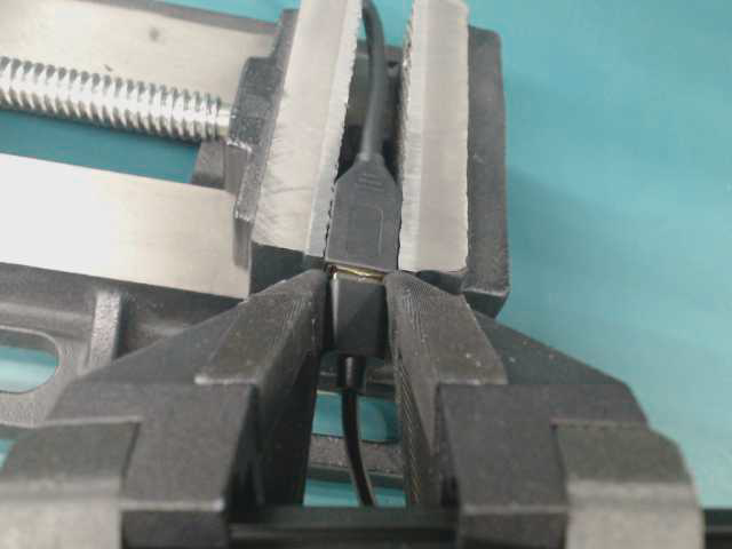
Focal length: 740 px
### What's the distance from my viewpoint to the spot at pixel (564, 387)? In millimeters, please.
Approx. 89 mm.

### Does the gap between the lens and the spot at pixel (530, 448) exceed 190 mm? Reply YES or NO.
NO.

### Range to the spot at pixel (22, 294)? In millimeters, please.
Approx. 203 mm.

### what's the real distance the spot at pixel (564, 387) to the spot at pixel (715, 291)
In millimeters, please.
Approx. 202 mm.

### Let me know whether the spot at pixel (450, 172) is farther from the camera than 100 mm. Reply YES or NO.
YES.

